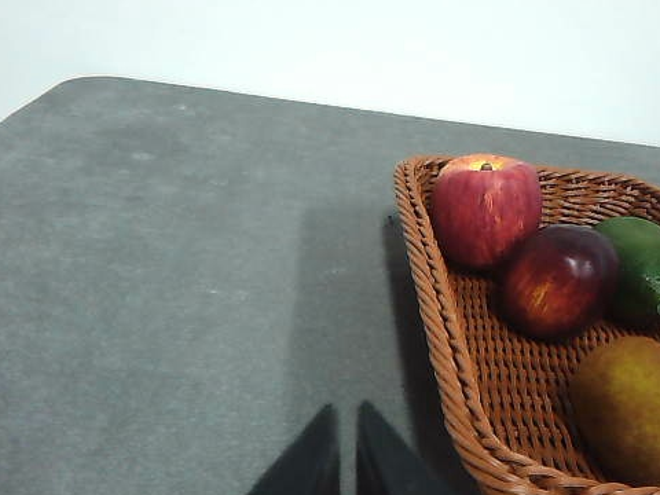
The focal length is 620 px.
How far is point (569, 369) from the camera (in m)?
0.332
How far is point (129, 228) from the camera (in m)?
0.418
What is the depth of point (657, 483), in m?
0.246
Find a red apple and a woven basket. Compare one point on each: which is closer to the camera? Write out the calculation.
Red apple: pixel (486, 202), depth ≈ 36.8 cm
Woven basket: pixel (501, 380), depth ≈ 31.7 cm
Comparison: 31.7 < 36.8
Answer: woven basket
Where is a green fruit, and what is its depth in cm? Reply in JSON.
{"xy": [657, 274], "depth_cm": 34.5}
